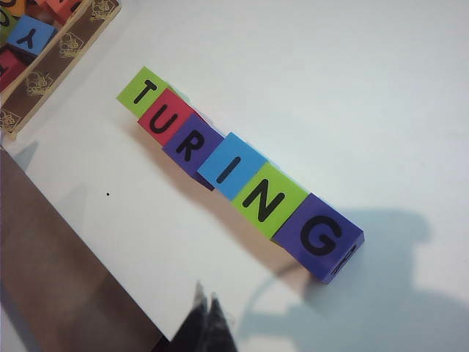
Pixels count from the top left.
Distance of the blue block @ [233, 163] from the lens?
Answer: 310 millimeters
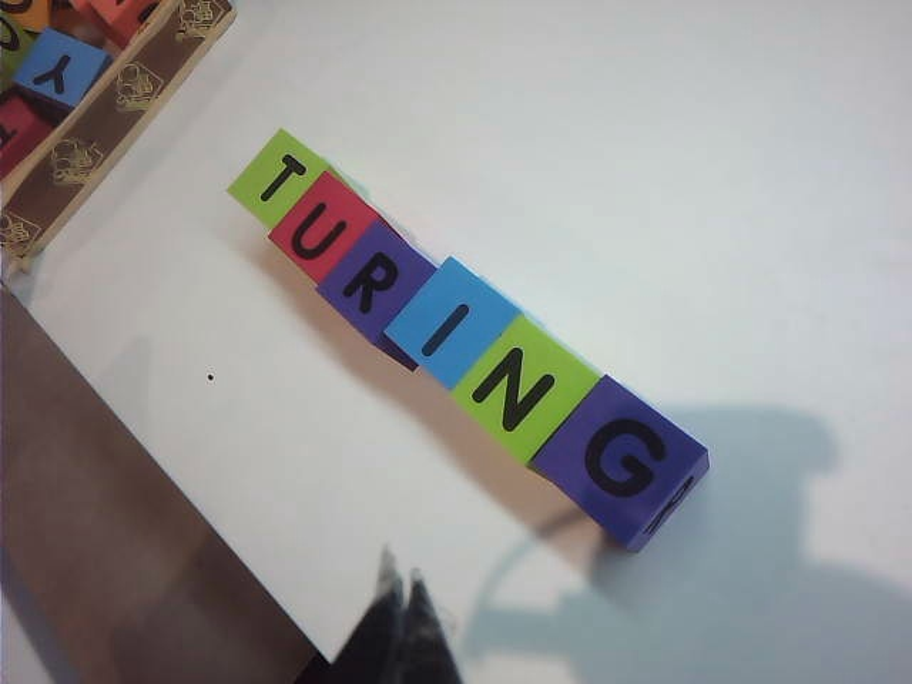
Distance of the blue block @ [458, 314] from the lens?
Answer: 309 millimeters
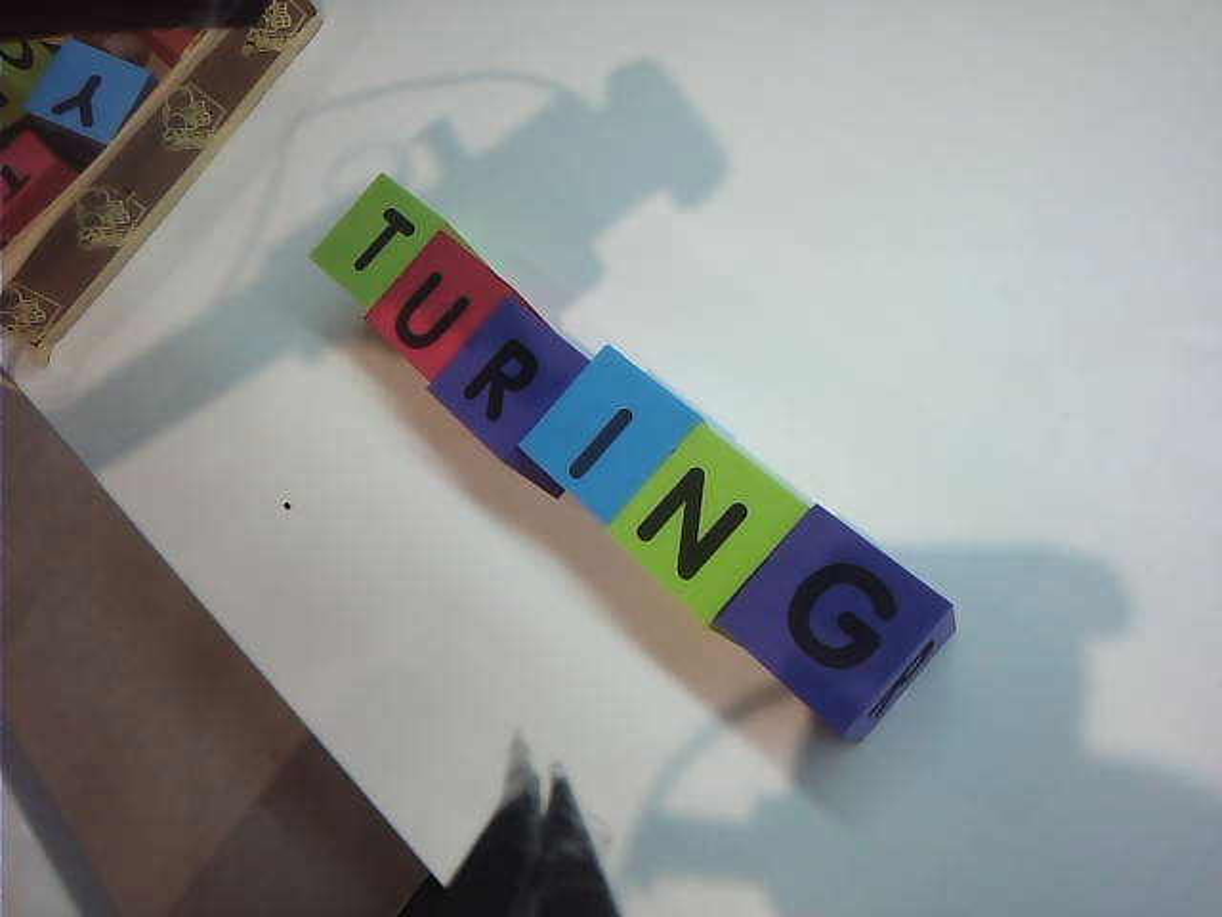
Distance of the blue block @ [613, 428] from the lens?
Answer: 309 millimeters
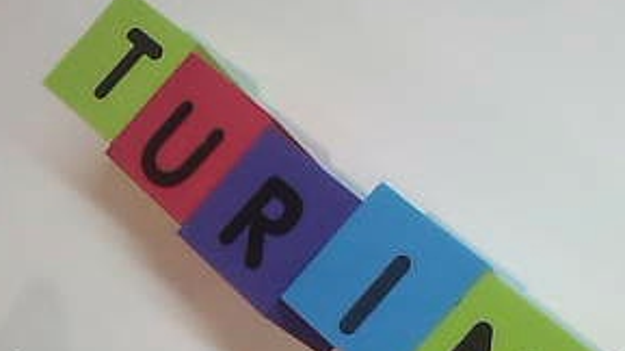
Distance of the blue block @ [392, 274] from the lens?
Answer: 309 millimeters
